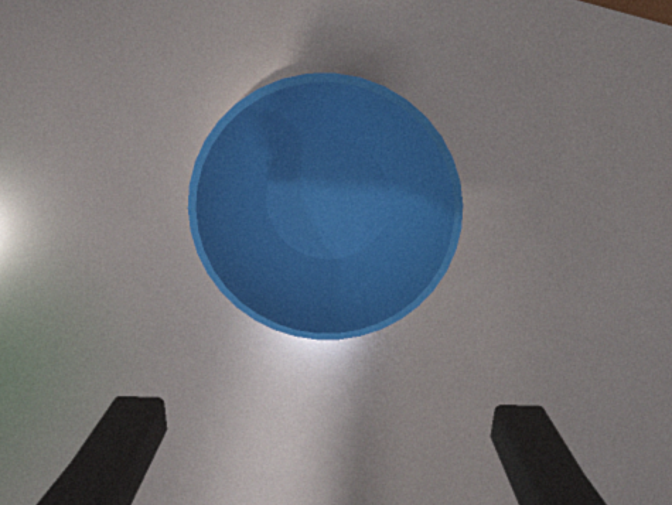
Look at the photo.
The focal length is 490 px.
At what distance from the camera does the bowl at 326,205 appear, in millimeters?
208
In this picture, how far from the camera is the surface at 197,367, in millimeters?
240
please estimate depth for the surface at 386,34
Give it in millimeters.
189
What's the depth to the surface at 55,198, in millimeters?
214
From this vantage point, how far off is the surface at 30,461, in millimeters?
262
